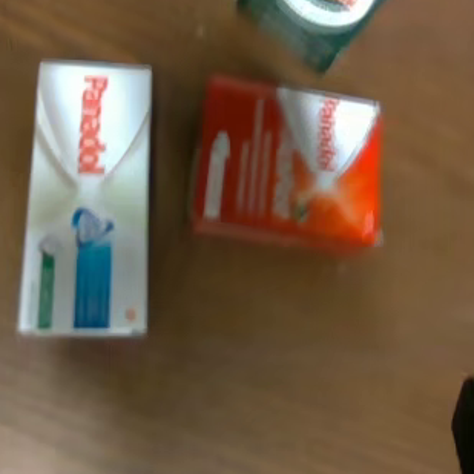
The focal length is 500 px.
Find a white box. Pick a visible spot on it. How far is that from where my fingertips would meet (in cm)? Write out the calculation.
Where the fingertips would meet: pixel (201, 406), depth ≈ 9.5 cm
White box: pixel (85, 266), depth ≈ 20.5 cm
Forward = object depth - fingertip depth = 20.5 - 9.5 = 11.0 cm
Right of the fingertips ≈ -4.9 cm
Down from the fingertips ≈ -1.9 cm
Total distance = √(forward² + right² + down²) = √(11.0² + (-4.9)² + (-1.9)²) = 12.2 cm
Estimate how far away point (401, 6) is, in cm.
30.0
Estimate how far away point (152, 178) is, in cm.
24.7
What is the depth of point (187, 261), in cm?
24.1
